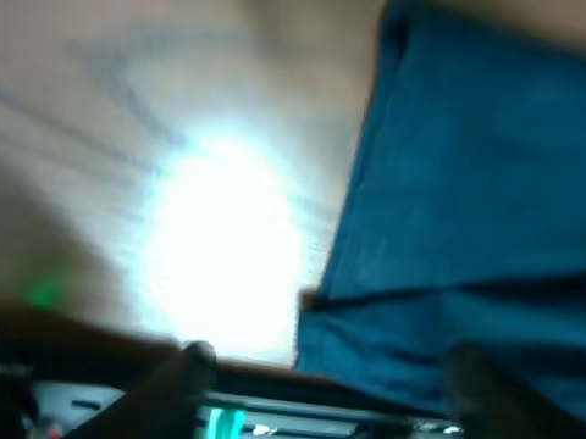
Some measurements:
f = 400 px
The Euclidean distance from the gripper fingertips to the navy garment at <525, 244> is 19 centimetres.
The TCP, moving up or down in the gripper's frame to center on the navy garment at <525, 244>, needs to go 5 centimetres down.
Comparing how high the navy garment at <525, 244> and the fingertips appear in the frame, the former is higher.
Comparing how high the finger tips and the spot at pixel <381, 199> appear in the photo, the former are lower.
